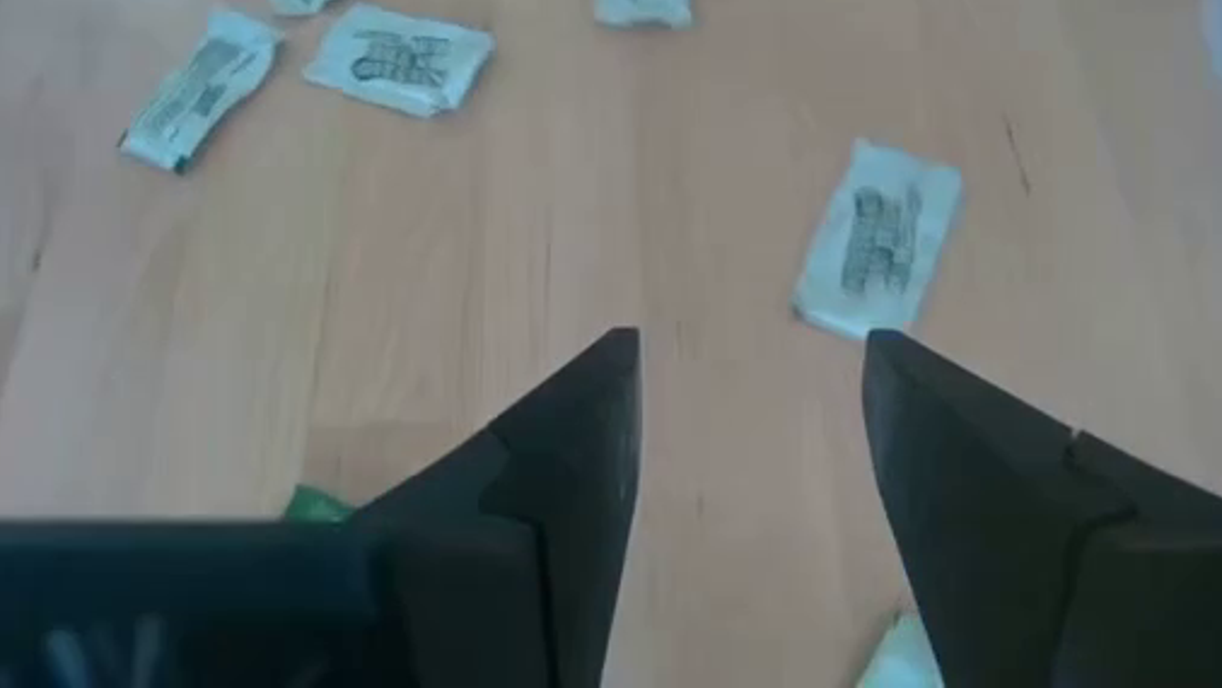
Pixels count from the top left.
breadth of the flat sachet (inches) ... 1.3
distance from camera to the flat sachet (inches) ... 8.9
